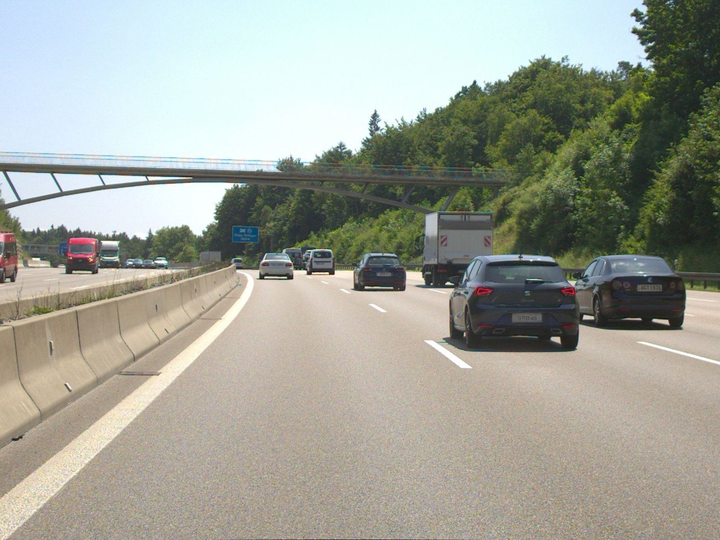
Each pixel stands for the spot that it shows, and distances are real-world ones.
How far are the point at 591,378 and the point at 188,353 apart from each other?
20.9ft

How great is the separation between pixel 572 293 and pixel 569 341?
0.67 m

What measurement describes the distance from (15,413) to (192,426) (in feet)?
5.80

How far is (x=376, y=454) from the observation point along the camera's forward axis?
11.4 metres

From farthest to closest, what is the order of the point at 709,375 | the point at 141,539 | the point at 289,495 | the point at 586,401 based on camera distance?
the point at 709,375
the point at 586,401
the point at 289,495
the point at 141,539

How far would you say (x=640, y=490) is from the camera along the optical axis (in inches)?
385

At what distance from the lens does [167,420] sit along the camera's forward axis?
531 inches

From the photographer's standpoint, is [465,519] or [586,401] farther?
[586,401]

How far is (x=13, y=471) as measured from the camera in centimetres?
1040

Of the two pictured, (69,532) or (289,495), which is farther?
(289,495)

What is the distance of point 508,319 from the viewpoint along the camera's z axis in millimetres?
21721

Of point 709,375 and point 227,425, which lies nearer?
point 227,425

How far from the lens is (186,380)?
57.6 feet

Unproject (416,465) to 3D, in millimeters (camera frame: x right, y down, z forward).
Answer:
(392, 1361, 10835)

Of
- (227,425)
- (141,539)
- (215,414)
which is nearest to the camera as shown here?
(141,539)

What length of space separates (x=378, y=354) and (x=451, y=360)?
144 cm

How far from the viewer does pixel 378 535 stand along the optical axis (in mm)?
8192

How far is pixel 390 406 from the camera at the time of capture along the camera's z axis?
1491cm

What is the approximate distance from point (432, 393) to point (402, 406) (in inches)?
56.8

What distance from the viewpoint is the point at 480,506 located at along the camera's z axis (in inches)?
360

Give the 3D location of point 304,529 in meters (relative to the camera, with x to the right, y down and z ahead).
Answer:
(-0.30, 1.40, 8.35)

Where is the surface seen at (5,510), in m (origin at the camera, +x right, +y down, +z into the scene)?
(-2.04, 1.38, 8.87)

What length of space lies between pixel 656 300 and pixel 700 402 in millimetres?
13606
